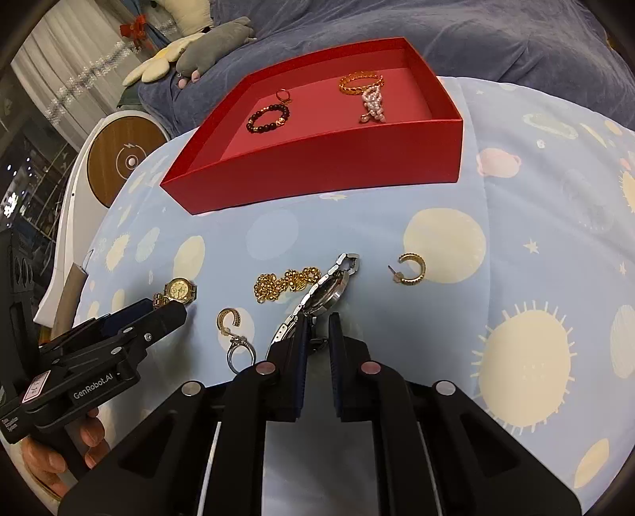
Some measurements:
| the silver watch seen at (326,291) depth estimate | 12.8 cm |
| range to the spot at pixel (234,294) | 15.9 cm |
| distance camera to the spot at pixel (310,111) | 24.5 cm |
| the spot at pixel (127,162) depth beyond the spot at pixel (335,225) | 60.1 cm |
| camera range to the spot at pixel (303,186) | 16.9 cm |
